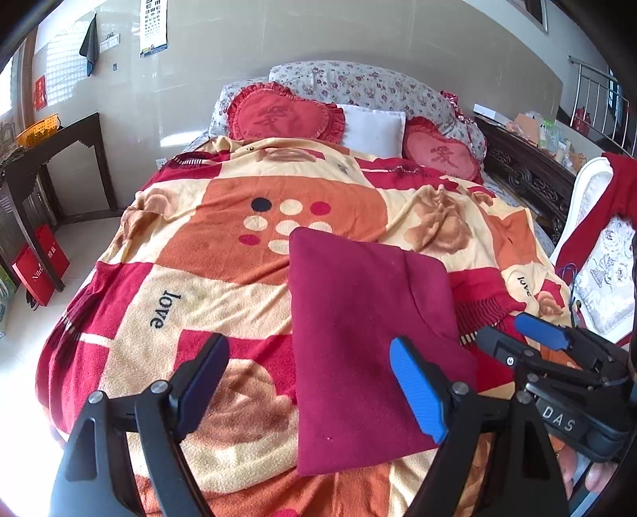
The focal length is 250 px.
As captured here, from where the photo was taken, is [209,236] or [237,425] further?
[209,236]

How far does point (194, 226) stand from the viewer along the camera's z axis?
361mm

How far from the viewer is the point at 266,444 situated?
178 millimetres

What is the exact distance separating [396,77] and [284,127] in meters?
0.614

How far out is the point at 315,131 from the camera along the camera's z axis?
2.467 feet

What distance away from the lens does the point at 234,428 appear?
0.185 meters

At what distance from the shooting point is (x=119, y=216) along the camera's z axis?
1380 mm

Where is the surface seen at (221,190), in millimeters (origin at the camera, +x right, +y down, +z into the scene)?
(-160, -151, 413)

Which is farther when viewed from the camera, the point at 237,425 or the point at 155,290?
the point at 155,290

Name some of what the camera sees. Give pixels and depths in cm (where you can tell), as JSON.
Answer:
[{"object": "white pillow", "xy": [374, 129], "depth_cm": 79.4}, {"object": "dark side table", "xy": [65, 141]}, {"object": "patterned blanket", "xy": [191, 286], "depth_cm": 29.4}, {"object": "dark red garment", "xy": [358, 338], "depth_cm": 21.3}]

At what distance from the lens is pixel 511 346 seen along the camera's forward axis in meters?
0.107

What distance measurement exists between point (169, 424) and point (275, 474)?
160 mm

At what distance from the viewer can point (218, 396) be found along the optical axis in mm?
211

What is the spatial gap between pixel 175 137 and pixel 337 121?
1011mm

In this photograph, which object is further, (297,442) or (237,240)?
(237,240)

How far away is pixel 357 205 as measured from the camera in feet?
1.350

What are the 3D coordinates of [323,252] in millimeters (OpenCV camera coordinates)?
(17, -22, 275)

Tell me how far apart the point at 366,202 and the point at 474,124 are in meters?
1.150
